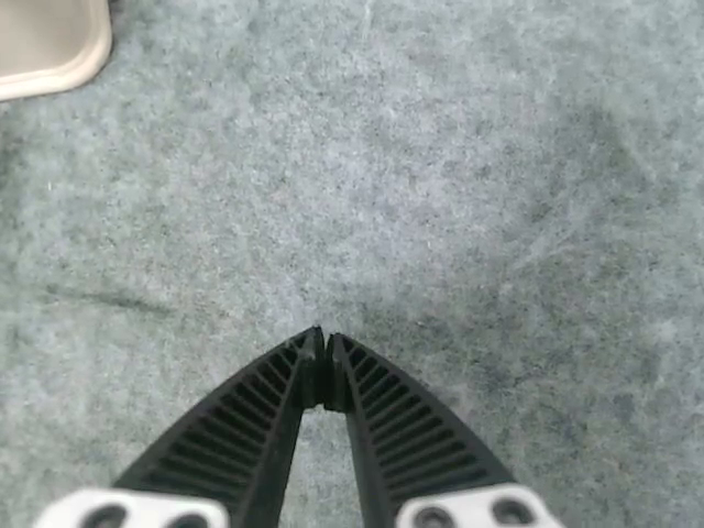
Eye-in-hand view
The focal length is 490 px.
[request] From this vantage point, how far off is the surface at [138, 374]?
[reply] About 0.15 m
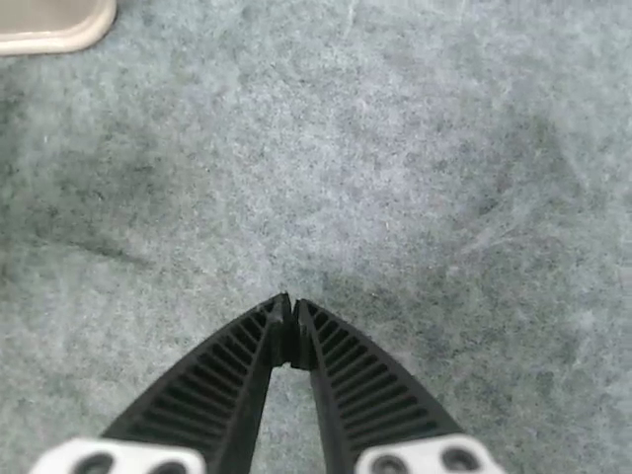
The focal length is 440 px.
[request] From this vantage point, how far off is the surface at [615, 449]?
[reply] About 0.15 m
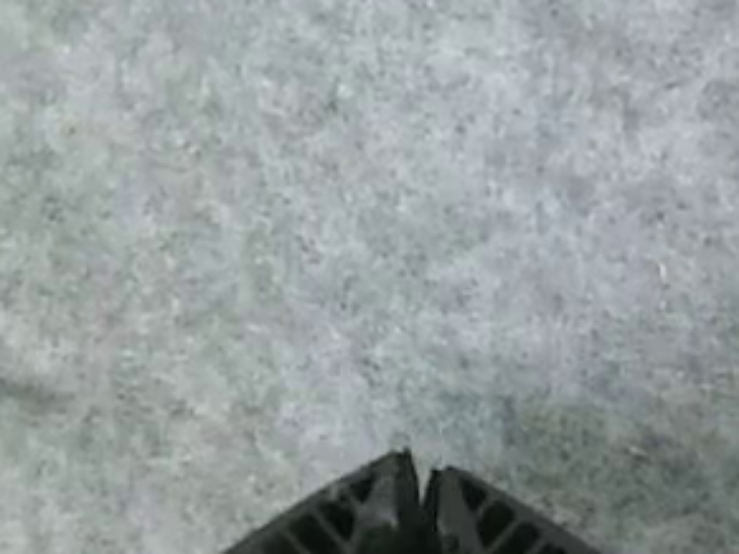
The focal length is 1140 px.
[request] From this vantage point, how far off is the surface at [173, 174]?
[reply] About 0.17 m
